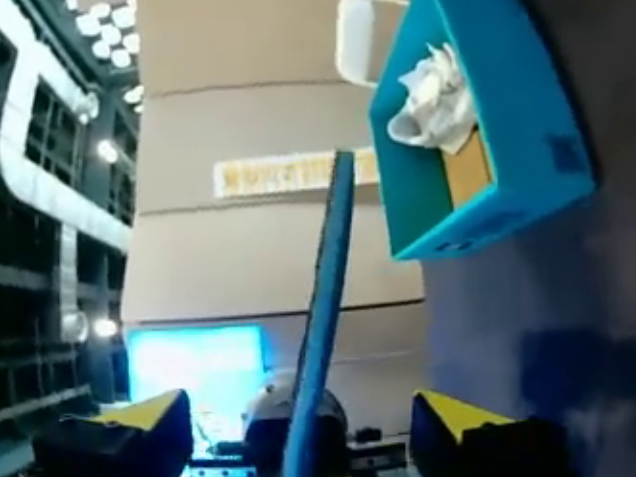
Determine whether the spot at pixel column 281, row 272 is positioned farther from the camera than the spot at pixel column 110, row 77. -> no
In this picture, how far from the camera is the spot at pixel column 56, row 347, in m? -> 5.64
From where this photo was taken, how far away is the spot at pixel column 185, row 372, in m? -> 1.70
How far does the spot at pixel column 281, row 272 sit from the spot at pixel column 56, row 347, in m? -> 5.79
